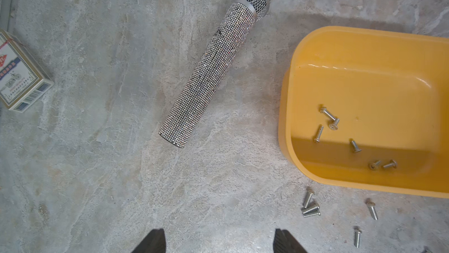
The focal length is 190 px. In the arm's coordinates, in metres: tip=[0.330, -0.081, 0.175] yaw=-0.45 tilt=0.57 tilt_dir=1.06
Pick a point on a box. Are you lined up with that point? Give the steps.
Box: at (4, 61)
Going straight down, the gripper lands at: (216, 180)
Error right in the picture ~ -0.280 m
Error up in the picture ~ 0.151 m
Picture right, in the arm's axes = (cos(yaw), sin(yaw)) = (cos(-0.45), sin(-0.45)) = (0.900, -0.435)
Picture up, in the arm's axes = (-sin(yaw), cos(yaw)) = (0.435, 0.900)
Move = error right * picture right + error up * picture up = -0.280 * (0.900, -0.435) + 0.151 * (0.435, 0.900) = (-0.186, 0.258) m
New position = tip + move = (0.330, -0.081) + (-0.186, 0.258) = (0.144, 0.177) m
Length of the move = sqrt((-0.186)**2 + 0.258**2) = 0.318 m
Lined up (within 0.02 m)? 0.318 >= 0.02, so no
